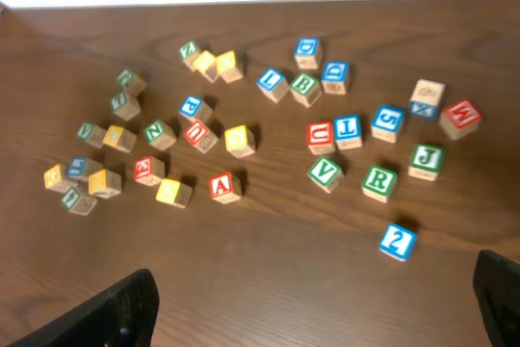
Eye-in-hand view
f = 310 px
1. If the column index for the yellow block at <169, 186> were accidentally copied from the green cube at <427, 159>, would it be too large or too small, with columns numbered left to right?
too large
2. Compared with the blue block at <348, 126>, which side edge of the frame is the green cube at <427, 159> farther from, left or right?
left
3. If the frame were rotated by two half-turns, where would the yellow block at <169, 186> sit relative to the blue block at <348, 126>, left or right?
left
